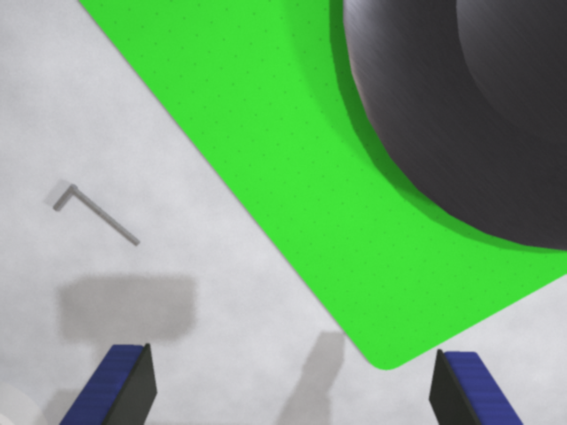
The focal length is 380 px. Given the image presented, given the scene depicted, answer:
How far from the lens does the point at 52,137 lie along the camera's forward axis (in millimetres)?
211

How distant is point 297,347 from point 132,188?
14.6 centimetres

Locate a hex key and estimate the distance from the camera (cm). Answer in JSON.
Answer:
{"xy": [96, 209], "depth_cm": 21.9}

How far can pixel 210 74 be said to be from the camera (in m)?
0.20

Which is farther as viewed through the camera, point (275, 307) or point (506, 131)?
point (275, 307)

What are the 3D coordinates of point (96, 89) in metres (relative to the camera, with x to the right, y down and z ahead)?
(-0.101, -0.066, 0.203)

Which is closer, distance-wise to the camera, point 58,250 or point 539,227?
point 539,227

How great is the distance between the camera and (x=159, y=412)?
0.27m

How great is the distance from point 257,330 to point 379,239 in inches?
3.91

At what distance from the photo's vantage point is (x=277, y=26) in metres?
0.19

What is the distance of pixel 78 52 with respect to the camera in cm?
19.7

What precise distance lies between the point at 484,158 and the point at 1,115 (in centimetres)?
26.3

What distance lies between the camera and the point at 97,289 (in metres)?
0.24

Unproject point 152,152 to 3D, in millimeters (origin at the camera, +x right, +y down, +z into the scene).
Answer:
(-74, -34, 212)

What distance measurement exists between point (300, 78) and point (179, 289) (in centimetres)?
14.7

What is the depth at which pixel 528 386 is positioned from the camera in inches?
9.98

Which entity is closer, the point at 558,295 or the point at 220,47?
the point at 220,47

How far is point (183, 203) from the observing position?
0.22m
